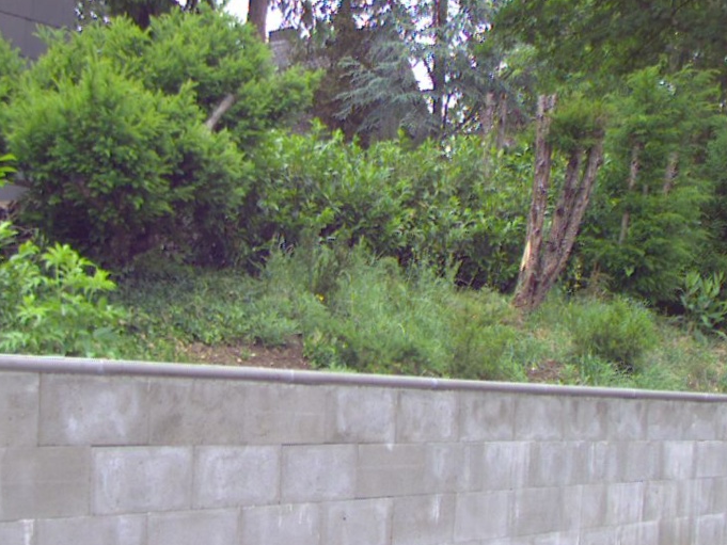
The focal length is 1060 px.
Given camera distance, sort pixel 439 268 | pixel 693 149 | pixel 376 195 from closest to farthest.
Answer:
pixel 376 195, pixel 439 268, pixel 693 149

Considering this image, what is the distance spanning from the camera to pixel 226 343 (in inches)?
269

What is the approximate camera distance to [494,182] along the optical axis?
40.8 feet

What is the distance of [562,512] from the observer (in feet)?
20.2

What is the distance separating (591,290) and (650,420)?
467 cm

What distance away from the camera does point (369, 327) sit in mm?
7767

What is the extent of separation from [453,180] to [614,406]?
541 cm

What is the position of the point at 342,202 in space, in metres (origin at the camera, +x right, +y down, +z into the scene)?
(-0.23, -0.66, 10.75)

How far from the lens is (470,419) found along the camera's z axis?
217 inches

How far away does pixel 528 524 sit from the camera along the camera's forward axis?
5904 mm

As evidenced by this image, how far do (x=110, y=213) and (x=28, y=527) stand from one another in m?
3.13

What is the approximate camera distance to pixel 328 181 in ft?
34.0

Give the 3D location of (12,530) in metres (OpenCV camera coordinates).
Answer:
(-1.22, 0.86, 3.50)

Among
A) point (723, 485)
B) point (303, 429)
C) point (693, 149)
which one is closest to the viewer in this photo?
point (303, 429)

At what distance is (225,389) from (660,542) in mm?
3909

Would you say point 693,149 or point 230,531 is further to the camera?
point 693,149

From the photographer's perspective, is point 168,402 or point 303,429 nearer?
point 168,402

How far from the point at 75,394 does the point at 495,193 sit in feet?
29.1

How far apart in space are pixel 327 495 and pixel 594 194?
8856 mm

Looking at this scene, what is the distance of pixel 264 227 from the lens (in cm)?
951

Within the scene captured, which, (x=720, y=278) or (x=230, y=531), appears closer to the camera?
(x=230, y=531)

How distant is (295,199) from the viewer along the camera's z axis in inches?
378

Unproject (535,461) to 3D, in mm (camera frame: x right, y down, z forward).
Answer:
(938, 1011, 5978)
